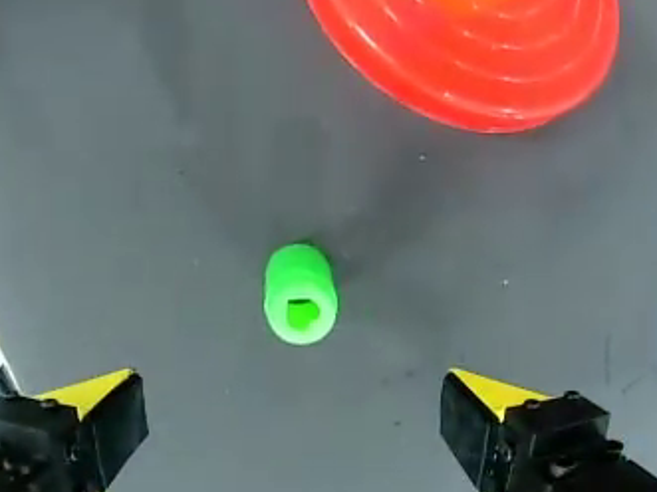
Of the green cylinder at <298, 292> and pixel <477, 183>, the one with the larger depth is pixel <477, 183>.
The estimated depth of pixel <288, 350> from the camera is 18.9 cm.
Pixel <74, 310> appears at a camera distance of 17.9 cm.
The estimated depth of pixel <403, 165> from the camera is 17.8 cm.
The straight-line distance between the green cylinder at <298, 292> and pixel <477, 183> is 10.4 cm.
